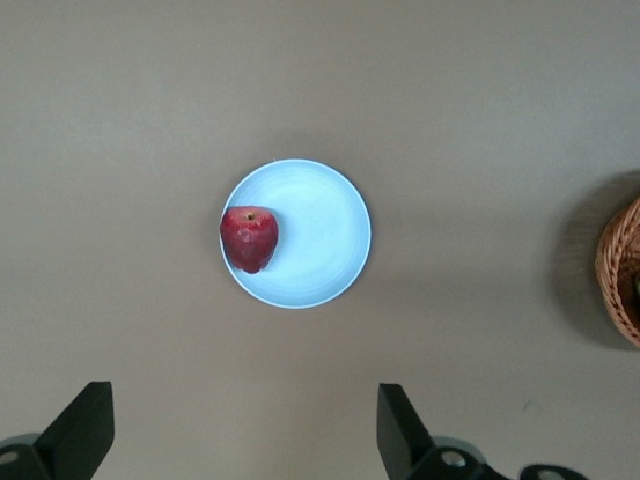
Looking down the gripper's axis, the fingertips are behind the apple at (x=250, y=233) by 39.2 cm.
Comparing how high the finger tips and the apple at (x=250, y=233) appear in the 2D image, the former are lower.
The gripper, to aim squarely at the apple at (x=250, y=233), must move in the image up.
